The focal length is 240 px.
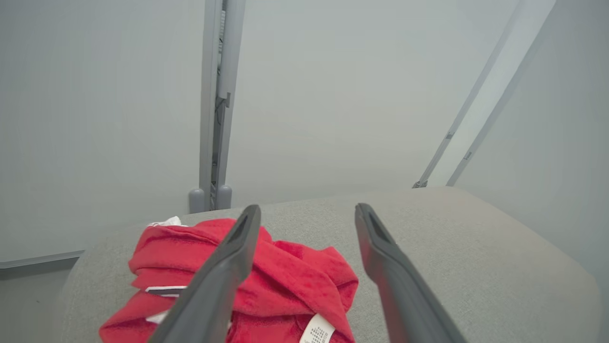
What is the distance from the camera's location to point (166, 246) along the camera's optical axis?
0.673 ft

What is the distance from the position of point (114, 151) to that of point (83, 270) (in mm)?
282

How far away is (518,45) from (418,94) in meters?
0.348

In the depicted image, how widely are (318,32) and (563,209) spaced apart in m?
0.877

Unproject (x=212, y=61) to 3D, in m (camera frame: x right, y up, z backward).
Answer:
(-0.189, 0.229, -0.488)

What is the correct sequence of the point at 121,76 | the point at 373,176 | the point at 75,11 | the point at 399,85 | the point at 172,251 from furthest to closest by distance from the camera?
the point at 373,176 → the point at 399,85 → the point at 121,76 → the point at 75,11 → the point at 172,251

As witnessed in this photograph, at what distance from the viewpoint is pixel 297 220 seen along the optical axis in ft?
1.419

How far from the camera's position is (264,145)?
657mm

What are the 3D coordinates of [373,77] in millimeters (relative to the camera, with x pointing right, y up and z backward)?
(213, 280, -704)

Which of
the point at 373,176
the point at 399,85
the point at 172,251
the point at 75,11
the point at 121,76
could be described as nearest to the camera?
the point at 172,251

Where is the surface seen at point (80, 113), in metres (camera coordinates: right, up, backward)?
(-0.415, 0.107, -0.420)

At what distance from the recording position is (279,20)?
504mm

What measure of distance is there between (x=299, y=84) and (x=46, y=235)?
0.685 meters

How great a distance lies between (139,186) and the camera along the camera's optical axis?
549mm

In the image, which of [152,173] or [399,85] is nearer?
[152,173]

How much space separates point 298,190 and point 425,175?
70.6cm

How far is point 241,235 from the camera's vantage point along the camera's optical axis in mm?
85

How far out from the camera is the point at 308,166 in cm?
78.0

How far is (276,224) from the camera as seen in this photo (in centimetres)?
40.9

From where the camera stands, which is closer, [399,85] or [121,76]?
[121,76]

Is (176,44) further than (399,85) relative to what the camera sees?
No

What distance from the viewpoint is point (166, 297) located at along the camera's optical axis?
0.178 metres

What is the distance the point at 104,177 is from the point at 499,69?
4.094 ft
